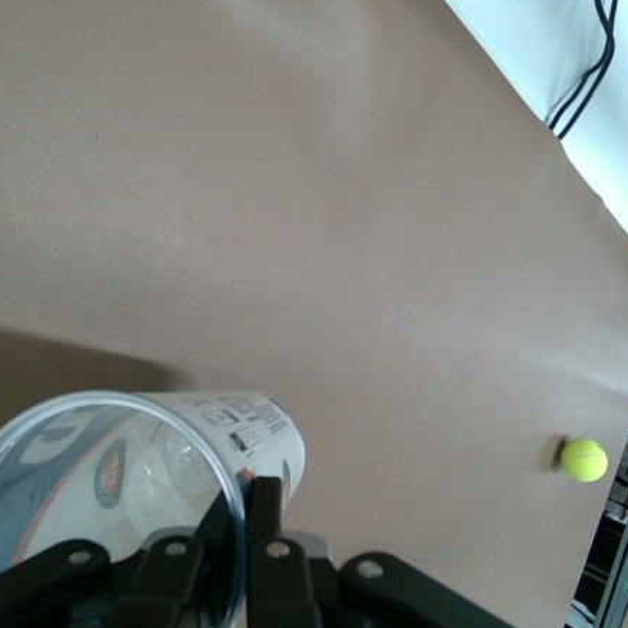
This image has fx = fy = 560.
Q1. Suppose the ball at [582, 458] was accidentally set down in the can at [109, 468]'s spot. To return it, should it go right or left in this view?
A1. right

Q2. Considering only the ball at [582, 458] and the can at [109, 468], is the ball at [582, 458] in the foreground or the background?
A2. the background

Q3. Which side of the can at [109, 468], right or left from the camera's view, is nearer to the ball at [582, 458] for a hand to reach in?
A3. right

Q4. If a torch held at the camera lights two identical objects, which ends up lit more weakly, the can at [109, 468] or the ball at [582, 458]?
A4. the ball

